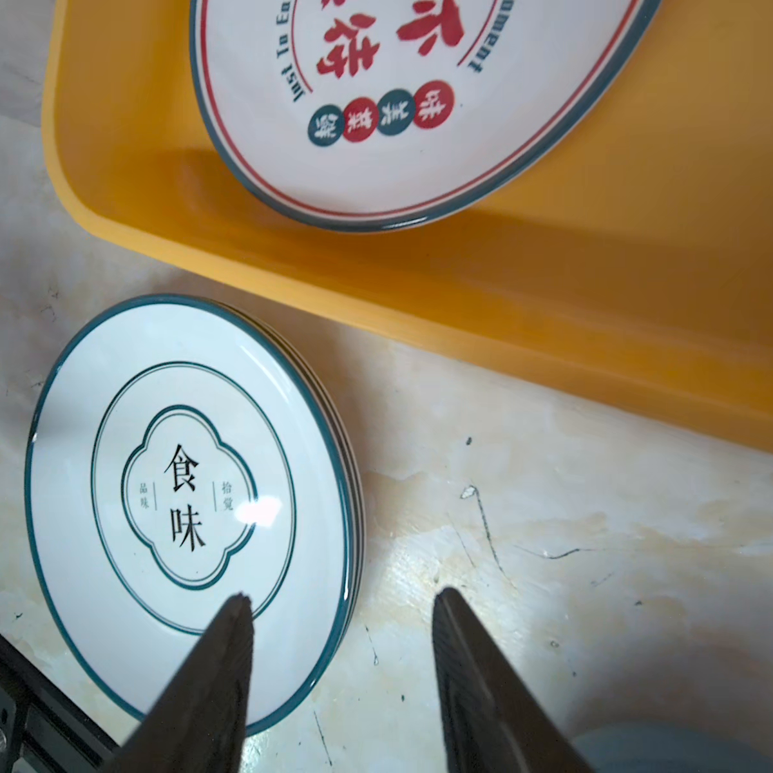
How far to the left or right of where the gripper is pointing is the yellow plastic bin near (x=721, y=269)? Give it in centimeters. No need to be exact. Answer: Probably 14 centimeters right.
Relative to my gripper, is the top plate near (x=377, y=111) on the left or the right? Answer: Right for the top plate near (x=377, y=111).
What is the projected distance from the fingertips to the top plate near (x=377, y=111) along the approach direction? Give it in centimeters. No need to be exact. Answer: About 15 centimeters along the axis.
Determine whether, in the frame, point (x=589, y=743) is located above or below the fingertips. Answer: In the frame, point (x=589, y=743) is below the fingertips.
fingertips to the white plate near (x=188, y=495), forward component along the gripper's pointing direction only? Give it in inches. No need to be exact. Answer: About 5 inches.
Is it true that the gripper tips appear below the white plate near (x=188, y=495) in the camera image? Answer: Yes.
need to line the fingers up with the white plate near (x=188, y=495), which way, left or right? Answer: My answer: left.
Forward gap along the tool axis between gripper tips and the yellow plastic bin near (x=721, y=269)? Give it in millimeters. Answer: I'd say 87 millimeters.
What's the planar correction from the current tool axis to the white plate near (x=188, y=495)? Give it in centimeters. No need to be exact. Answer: The gripper should go 8 centimeters left and 7 centimeters down.
